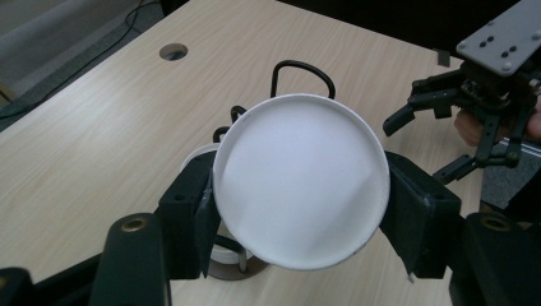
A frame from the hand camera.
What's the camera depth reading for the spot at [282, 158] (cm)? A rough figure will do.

Estimated at 8 cm.

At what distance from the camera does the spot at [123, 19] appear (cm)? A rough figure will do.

Its depth is about 167 cm.

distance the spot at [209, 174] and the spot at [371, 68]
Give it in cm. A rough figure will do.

Approximately 46 cm.

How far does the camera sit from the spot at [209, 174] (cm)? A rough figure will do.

9 cm, roughly.

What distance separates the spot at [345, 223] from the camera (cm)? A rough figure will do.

Roughly 8 cm.

